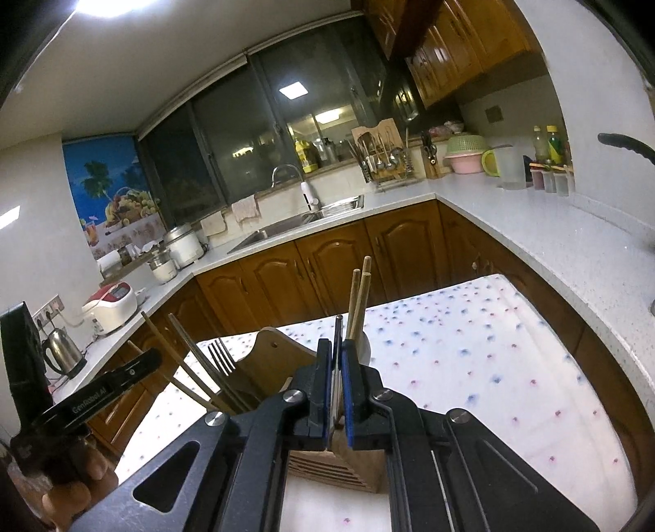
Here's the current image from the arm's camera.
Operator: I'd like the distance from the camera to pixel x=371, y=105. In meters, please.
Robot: 1.43 m
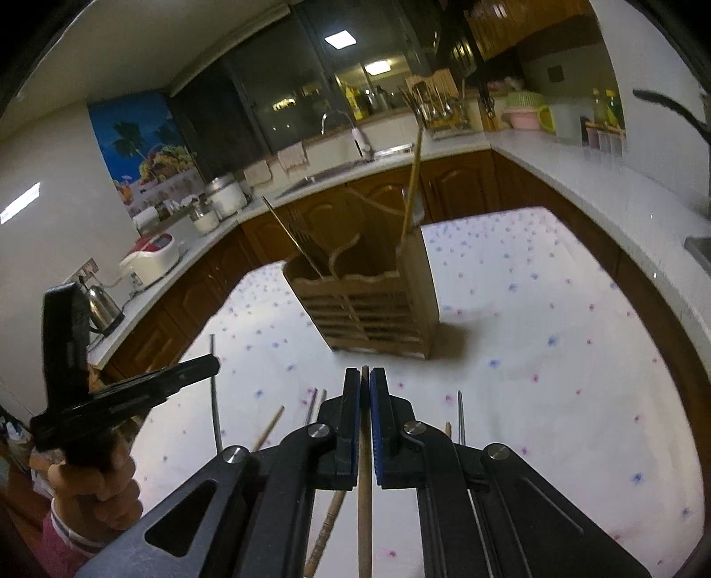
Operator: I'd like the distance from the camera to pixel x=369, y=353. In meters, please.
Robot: 0.34 m
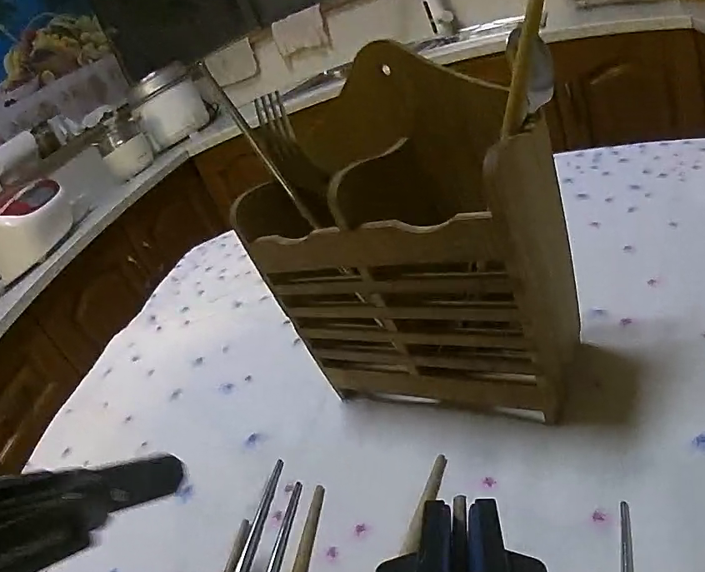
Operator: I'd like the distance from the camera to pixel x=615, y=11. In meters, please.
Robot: 1.08 m
